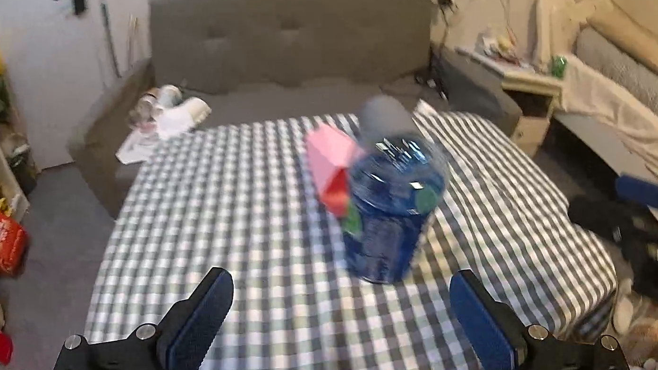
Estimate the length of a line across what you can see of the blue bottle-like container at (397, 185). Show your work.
True span ≈ 5.7 cm
Edges: (349, 187), (426, 224)
Span in the image = √((426 - 349)² + (224 - 187)²) = 85 px
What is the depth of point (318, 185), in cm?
27.8
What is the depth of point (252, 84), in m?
1.038
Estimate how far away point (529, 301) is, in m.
0.217
